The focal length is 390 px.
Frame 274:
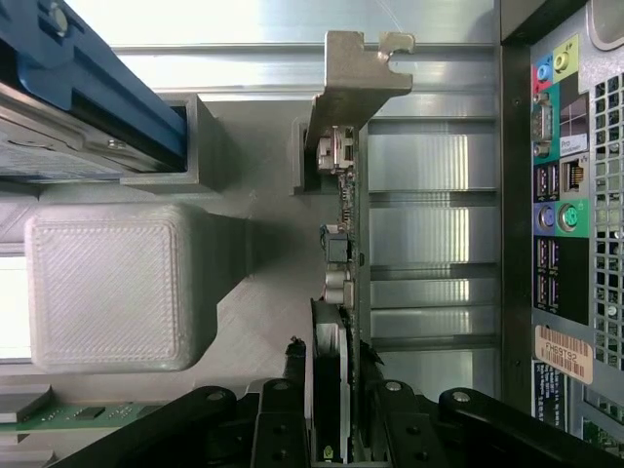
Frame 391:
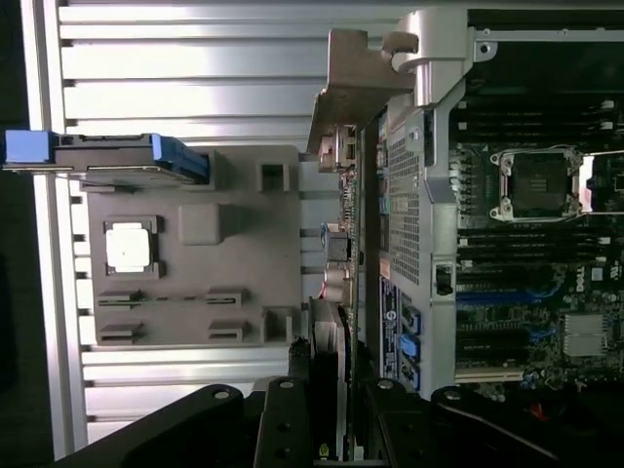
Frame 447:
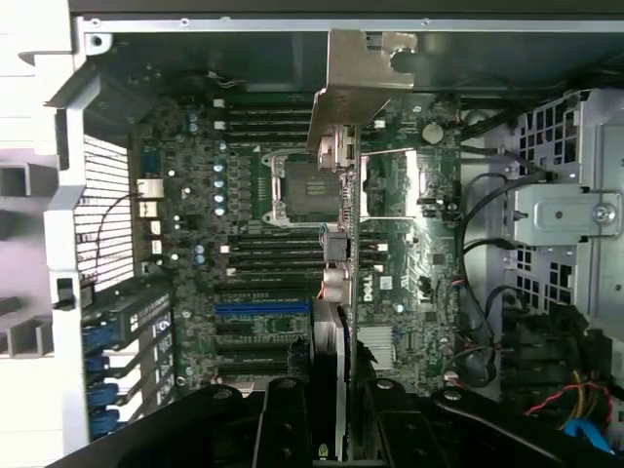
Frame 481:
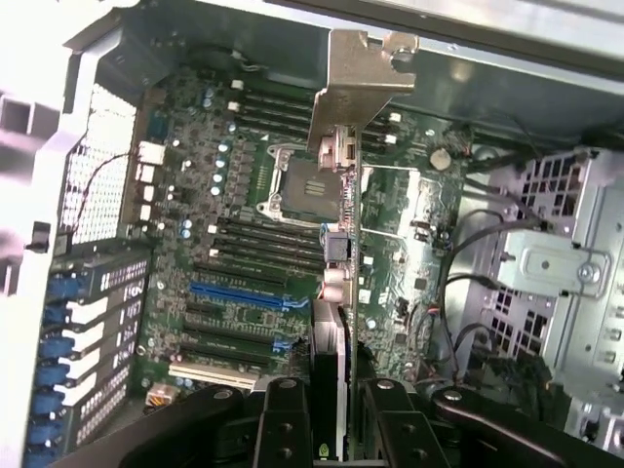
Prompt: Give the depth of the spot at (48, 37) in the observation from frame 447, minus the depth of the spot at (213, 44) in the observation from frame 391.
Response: -7.2 inches.

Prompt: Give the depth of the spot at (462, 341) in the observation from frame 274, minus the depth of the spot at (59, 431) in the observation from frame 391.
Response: -8.0 inches.

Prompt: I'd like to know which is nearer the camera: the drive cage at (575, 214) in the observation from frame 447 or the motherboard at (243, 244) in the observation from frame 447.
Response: The drive cage.

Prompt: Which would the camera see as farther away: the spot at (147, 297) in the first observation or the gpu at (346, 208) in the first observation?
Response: The gpu at (346, 208) in the first observation.

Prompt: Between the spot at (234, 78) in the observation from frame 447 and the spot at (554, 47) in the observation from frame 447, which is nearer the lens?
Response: The spot at (554, 47) in the observation from frame 447.

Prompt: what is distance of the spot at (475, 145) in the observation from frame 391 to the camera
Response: 15.2 inches.

